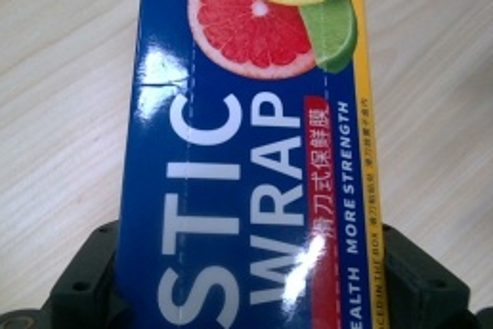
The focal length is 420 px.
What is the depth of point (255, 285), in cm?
8.1
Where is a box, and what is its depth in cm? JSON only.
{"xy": [245, 230], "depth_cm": 8.4}
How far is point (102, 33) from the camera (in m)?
0.242
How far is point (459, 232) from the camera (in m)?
0.290
